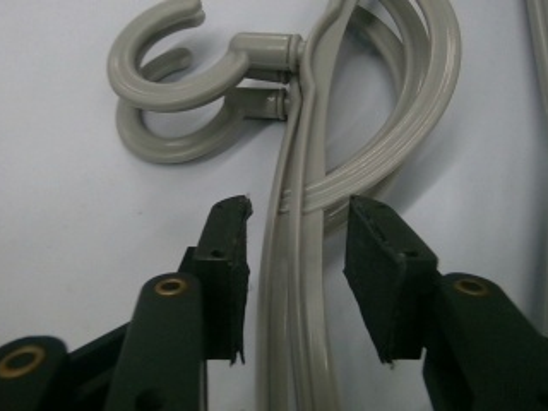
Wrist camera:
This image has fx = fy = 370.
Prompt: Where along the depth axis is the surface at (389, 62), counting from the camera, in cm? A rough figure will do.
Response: 16

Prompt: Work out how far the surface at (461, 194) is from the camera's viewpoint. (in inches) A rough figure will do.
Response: 6

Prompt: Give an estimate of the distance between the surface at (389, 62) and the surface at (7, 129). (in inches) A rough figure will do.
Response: 7

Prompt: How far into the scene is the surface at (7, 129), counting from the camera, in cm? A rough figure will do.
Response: 18

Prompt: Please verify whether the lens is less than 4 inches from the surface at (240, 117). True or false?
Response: false

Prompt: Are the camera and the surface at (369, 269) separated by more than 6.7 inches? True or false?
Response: false

